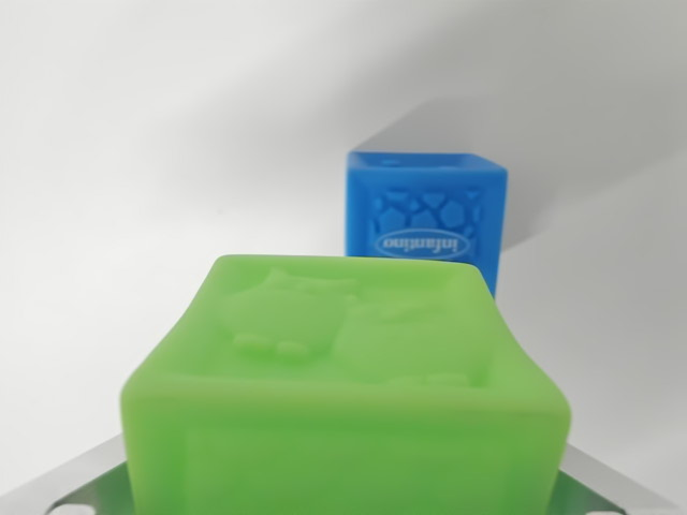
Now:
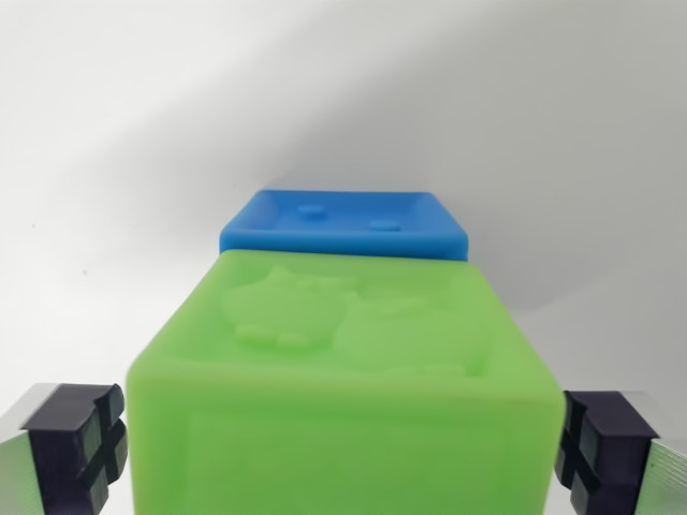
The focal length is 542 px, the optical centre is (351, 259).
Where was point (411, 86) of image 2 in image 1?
[460, 77]
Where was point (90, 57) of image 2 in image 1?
[237, 55]
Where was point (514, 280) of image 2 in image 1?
[531, 219]
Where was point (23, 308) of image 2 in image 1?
[173, 237]
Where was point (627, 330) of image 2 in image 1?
[612, 258]
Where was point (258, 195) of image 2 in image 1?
[351, 156]
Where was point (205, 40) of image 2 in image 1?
[318, 44]
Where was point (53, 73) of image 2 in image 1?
[209, 66]
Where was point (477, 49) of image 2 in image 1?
[507, 52]
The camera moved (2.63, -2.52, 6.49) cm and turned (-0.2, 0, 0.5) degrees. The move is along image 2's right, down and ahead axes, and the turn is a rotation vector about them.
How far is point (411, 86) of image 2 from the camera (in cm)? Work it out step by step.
Match in image 1: (460, 77)
Lens distortion: small
With the camera's turn undone = (460, 77) rotated by (0.2, 0, -0.5) degrees = (459, 74)
Shift in x = 459 - 411 = 48 px
Pixels from centre = 459 - 351 = 108 px
Depth = (focal length * move right - pixels from centre * move ahead) / shift = (542 * 2.63 - 108 * 6.49) / 48 = (1425.46 - 700.92) / 48 = 724.54 / 48 = 15.1 cm
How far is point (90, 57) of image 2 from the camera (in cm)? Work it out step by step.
Match in image 1: (237, 55)
Lens distortion: small
With the camera's turn undone = (237, 55) rotated by (0.2, 0, -0.5) degrees = (235, 54)
Shift in x = 235 - 90 = 145 px
Pixels from centre = 235 - 351 = -116 px
Depth = (focal length * move right - pixels from centre * move ahead) / shift = (542 * 2.63 - (-116) * 6.49) / 145 = (1425.46 - (-752.84)) / 145 = 2178.3 / 145 = 15.0 cm
